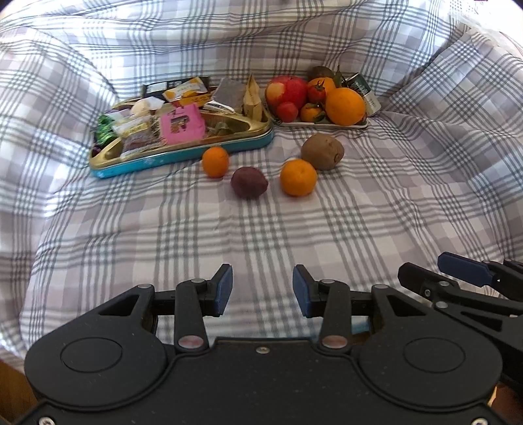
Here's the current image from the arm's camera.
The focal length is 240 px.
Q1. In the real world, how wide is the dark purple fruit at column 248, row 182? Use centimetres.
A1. 4.0

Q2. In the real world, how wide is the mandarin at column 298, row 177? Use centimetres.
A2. 4.5

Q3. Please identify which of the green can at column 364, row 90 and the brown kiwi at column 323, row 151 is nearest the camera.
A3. brown kiwi

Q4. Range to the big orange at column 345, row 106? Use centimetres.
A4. 35.1

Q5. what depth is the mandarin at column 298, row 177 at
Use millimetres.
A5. 275

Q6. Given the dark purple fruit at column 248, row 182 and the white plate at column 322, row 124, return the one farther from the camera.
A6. white plate

